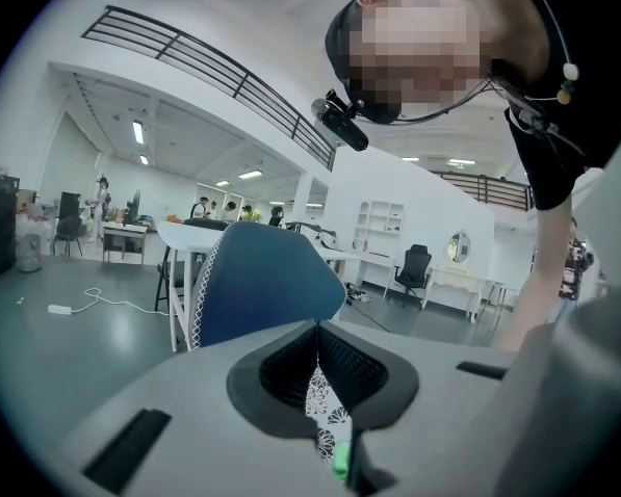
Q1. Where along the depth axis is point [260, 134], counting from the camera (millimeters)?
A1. Roughly 2274 mm.

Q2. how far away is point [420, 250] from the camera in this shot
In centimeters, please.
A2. Depth: 256.3 cm.

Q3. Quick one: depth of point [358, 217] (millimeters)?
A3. Its depth is about 3260 mm.

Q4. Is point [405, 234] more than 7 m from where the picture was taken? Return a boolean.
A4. false

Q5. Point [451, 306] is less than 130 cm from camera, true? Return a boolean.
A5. false

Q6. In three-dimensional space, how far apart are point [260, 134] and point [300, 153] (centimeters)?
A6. Just about 100.6 cm.

